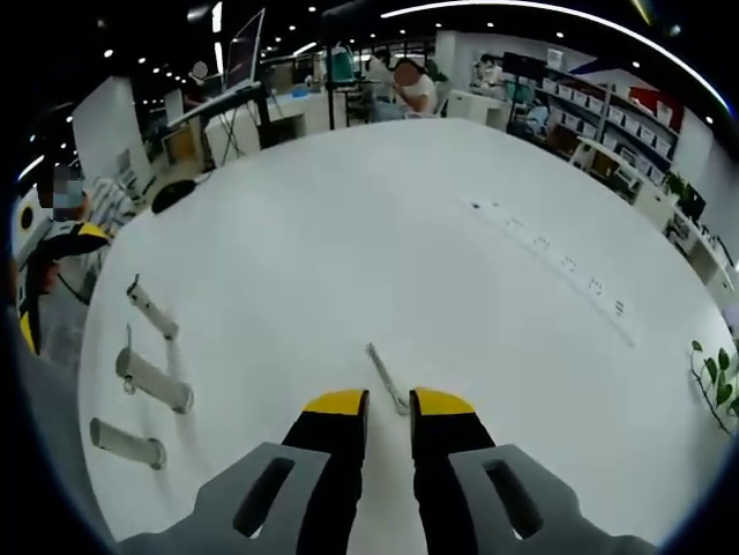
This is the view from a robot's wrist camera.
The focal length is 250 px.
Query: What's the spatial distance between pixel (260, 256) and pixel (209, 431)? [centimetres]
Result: about 17.0 cm
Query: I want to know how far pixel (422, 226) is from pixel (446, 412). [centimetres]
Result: about 20.5 cm
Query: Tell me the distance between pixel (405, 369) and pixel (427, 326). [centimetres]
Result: about 3.7 cm
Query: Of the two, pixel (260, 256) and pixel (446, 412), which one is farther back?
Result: pixel (260, 256)
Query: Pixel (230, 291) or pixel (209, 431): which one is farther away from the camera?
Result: pixel (230, 291)
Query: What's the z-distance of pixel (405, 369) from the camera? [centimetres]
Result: about 15.1 cm
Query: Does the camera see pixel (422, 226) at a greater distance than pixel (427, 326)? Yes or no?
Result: yes
